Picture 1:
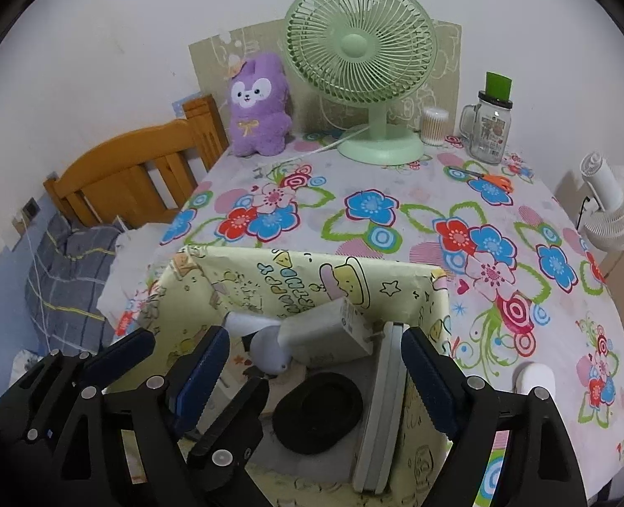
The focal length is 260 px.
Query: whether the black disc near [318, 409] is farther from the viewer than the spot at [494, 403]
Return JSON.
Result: {"answer": true}
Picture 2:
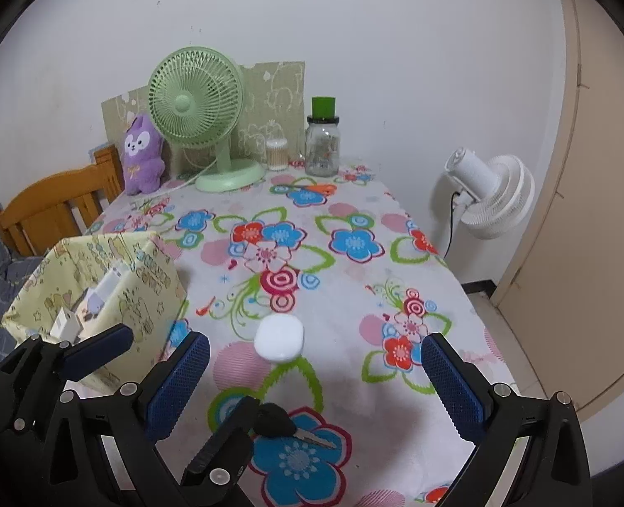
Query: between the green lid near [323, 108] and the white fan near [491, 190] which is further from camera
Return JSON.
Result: {"answer": "white fan"}
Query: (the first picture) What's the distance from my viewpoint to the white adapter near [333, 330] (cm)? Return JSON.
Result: {"answer_cm": 15.9}
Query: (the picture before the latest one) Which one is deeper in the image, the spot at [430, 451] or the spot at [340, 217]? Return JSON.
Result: {"answer": "spot at [340, 217]"}
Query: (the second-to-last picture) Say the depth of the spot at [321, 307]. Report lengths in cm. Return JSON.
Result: {"answer_cm": 17.8}
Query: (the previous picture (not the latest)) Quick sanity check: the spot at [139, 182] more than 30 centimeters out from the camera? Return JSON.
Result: {"answer": true}
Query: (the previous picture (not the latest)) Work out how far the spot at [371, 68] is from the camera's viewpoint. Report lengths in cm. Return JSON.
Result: {"answer_cm": 27.1}
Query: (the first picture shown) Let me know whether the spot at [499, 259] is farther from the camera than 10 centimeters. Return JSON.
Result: {"answer": true}
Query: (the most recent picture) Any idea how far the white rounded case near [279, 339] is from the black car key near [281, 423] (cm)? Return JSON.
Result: {"answer_cm": 8.0}
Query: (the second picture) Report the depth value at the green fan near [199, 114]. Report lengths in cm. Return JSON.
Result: {"answer_cm": 38.6}
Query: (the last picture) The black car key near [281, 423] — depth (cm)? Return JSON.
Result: {"answer_cm": 17.3}
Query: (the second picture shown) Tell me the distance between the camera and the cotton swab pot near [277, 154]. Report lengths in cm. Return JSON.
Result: {"answer_cm": 59.4}
